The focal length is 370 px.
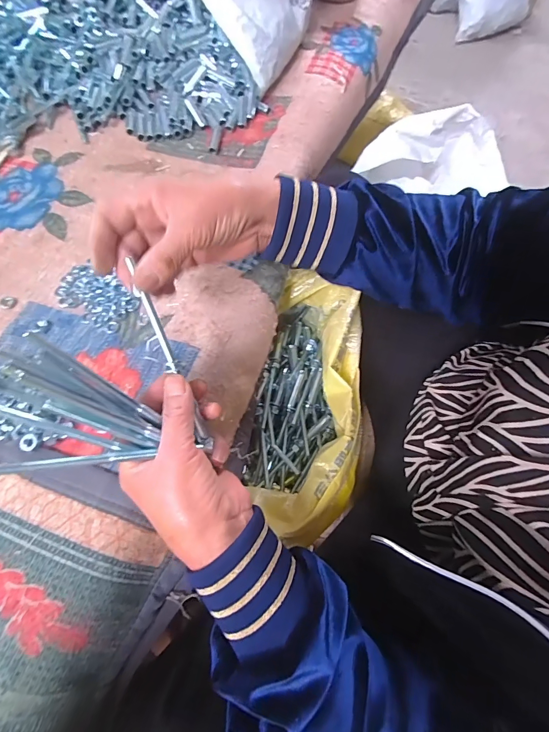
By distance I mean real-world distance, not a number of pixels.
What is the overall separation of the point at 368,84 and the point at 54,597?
2.669 feet

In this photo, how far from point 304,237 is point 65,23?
53.8 cm

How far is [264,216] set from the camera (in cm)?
28.0

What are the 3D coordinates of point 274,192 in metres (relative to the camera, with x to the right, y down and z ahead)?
(0.000, -0.129, 0.278)

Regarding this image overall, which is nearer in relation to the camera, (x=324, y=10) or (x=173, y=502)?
(x=173, y=502)

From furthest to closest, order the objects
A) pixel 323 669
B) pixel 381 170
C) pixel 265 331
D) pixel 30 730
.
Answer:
pixel 381 170, pixel 265 331, pixel 30 730, pixel 323 669

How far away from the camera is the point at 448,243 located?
1.015 feet

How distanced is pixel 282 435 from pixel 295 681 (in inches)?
10.28

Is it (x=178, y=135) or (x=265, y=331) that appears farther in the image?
(x=178, y=135)

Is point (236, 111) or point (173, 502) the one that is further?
point (236, 111)

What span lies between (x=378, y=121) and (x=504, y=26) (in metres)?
1.170

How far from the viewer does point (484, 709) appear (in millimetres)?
193

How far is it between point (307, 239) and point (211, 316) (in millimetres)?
124

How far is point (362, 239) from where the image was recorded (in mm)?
295

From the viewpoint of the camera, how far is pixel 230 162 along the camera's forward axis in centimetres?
48.3

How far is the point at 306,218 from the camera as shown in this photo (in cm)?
28.9

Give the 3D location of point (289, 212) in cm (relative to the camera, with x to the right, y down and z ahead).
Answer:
(1.2, -12.0, 29.3)

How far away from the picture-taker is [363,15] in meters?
0.660

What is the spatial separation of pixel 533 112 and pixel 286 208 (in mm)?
1777

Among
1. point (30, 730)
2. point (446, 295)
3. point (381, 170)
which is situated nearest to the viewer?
point (30, 730)

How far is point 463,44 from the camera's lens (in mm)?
1696

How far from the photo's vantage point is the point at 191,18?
553mm

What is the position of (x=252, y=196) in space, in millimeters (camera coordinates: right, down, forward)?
(-16, -122, 271)
